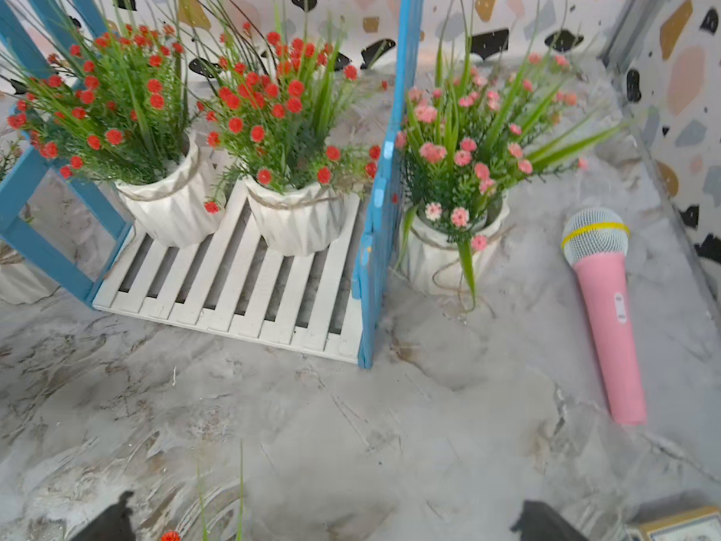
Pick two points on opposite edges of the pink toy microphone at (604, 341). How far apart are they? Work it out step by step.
Real span: about 16.3 cm
Opposite edges: (592, 208), (612, 414)
Span in the image = sqrt((612 - 592)^2 + (414 - 208)^2) = 207 px
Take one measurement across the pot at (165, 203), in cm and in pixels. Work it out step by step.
Real span: about 8.2 cm
Opposite edges: (141, 223), (215, 172)
Span in the image = sqrt((215 - 141)^2 + (223 - 172)^2) = 90 px
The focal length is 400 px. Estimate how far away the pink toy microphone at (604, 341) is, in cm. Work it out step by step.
Depth = focal length * real span / span in the image = 400 * 16.3 / 207 = 31.5 cm
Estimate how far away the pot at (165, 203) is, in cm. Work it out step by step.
Depth = focal length * real span / span in the image = 400 * 8.2 / 90 = 36.4 cm
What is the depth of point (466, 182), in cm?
25.2
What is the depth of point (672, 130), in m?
0.456
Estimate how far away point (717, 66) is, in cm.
39.9
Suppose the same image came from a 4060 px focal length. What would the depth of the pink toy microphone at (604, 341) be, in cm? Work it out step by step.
Depth = focal length * real span / span in the image = 4060 * 16.3 / 207 = 319.7 cm
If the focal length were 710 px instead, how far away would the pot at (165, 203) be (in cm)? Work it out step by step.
Depth = focal length * real span / span in the image = 710 * 8.2 / 90 = 64.7 cm
